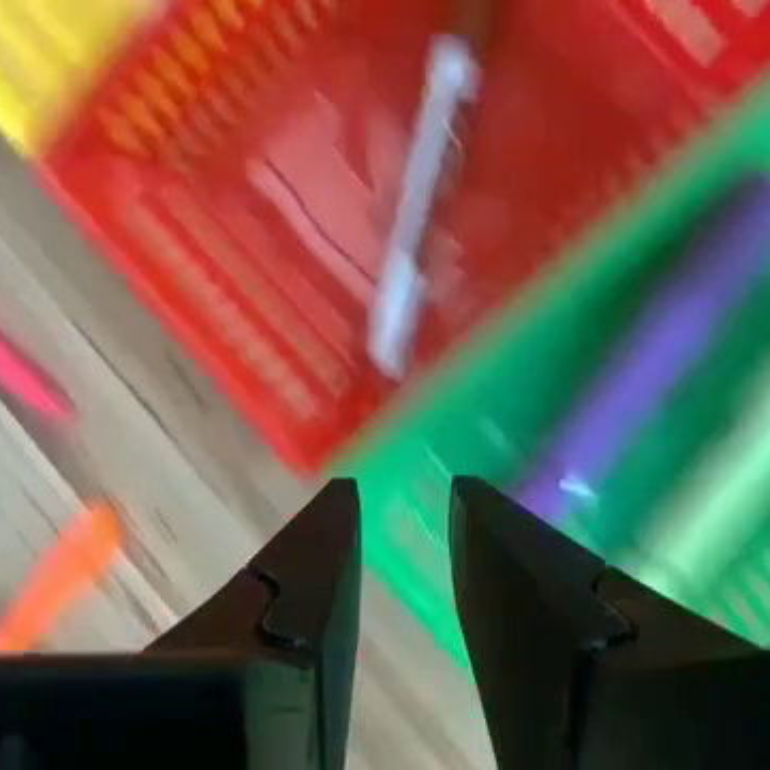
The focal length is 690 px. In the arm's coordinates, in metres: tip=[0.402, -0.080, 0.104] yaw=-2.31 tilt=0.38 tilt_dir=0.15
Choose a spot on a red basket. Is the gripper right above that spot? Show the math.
Red basket: pixel (229, 150)
Spot straight below the gripper: (480, 406)
Gap right in the image ≈ -0.078 m
Gap up in the image ≈ 0.077 m
Image right, in the arm's axes = (cos(yaw), sin(yaw)) = (cos(-2.31), sin(-2.31)) = (-0.674, -0.739)
Image up, in the arm's axes = (-sin(yaw), cos(yaw)) = (0.739, -0.674)
Move = gap right · image right + gap up · image up = -0.078 · (-0.674, -0.739) + 0.077 · (0.739, -0.674) = (0.109, 0.006) m
Goal = tip + move = (0.402, -0.080) + (0.109, 0.006) = (0.511, -0.074) m
Distance to move = √(0.109² + 0.006²) = 0.109 m
Lined up (within 0.02 m)? 0.109 ≥ 0.02, so no
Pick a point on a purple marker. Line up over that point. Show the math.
Purple marker: pixel (738, 244)
Spot straight below the gripper: (480, 406)
Gap right in the image ≈ 0.063 m
Gap up in the image ≈ 0.045 m
Image right, in the arm's axes = (cos(yaw), sin(yaw)) = (cos(-2.31), sin(-2.31)) = (-0.674, -0.739)
Image up, in the arm's axes = (-sin(yaw), cos(yaw)) = (0.739, -0.674)
Move = gap right · image right + gap up · image up = 0.063 · (-0.674, -0.739) + 0.045 · (0.739, -0.674) = (-0.009, -0.077) m
Goal = tip + move = (0.402, -0.080) + (-0.009, -0.077) = (0.393, -0.157) m
Distance to move = √((-0.009)² + (-0.077)²) = 0.078 m
Lined up already (within 0.02 m)? 0.078 ≥ 0.02, so no
